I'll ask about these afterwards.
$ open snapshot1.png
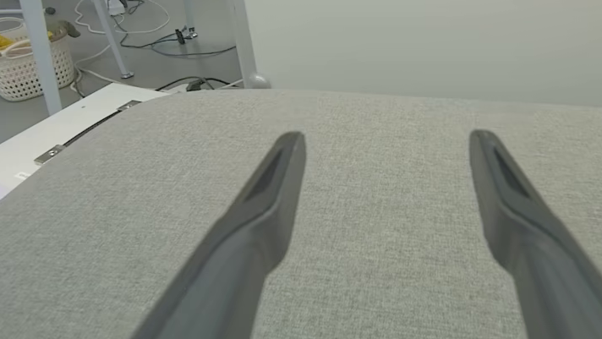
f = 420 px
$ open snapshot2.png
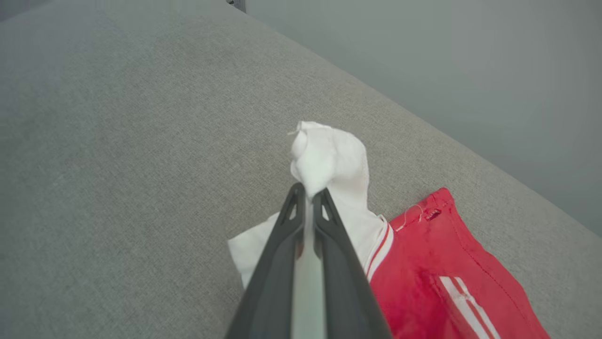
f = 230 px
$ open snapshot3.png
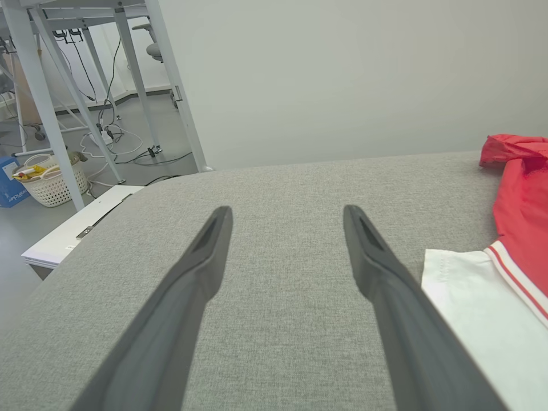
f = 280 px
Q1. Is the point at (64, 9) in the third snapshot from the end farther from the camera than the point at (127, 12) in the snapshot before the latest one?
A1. Yes.

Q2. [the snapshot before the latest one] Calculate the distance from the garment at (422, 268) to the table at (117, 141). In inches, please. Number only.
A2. 12.5

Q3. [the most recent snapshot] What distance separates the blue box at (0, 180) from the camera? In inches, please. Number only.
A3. 47.6

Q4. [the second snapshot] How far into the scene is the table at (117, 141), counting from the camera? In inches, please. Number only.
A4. 9.3

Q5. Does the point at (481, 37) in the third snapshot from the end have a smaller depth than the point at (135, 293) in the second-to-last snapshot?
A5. No.

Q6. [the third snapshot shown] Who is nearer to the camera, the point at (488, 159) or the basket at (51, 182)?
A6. point at (488, 159)

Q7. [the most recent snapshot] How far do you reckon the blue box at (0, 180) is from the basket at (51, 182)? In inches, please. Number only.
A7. 12.1

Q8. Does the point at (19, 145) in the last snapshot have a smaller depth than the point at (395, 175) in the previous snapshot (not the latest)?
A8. No.

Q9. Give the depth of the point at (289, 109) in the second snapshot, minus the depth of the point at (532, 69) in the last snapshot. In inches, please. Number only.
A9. -9.0

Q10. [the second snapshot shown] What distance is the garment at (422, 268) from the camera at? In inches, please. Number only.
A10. 7.7

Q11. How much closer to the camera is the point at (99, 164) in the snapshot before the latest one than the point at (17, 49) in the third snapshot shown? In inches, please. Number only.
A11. 20.8

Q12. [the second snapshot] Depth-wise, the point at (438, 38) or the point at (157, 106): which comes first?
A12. point at (157, 106)

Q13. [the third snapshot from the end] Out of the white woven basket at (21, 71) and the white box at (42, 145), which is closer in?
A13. white box

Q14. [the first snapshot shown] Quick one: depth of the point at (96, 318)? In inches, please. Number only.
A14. 9.4

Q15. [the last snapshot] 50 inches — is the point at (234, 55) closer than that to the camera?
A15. Yes.

